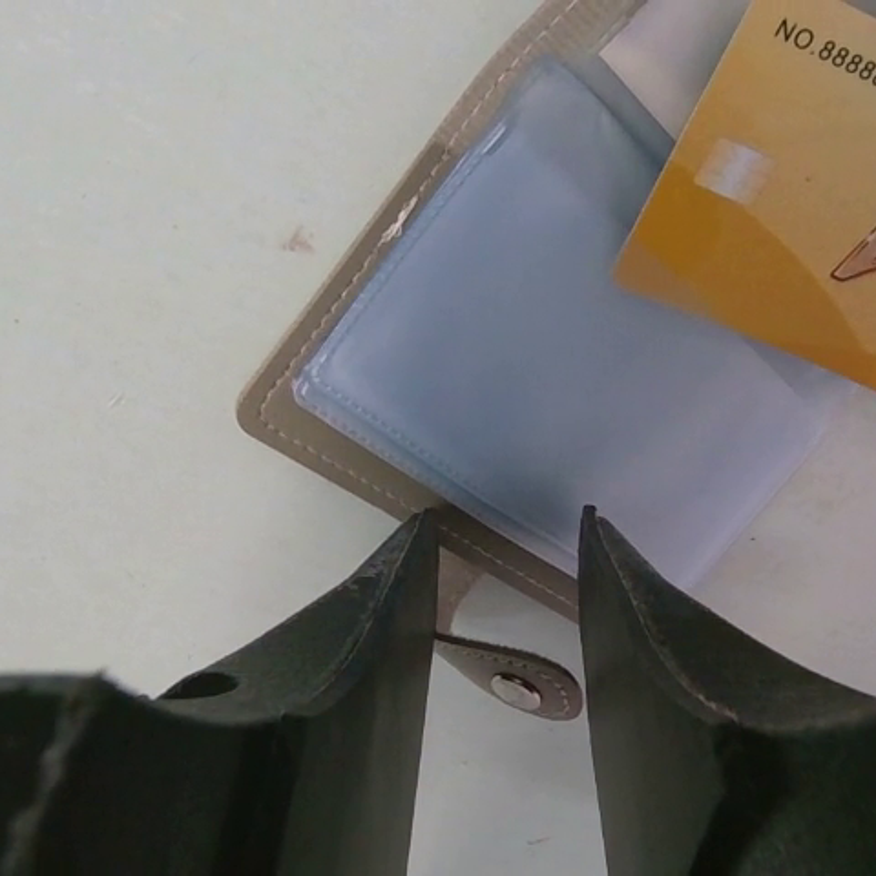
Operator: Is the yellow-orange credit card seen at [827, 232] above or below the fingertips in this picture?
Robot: above
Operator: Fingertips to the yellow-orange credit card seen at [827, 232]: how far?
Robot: 3.0 in
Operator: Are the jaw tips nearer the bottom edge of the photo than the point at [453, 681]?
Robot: no
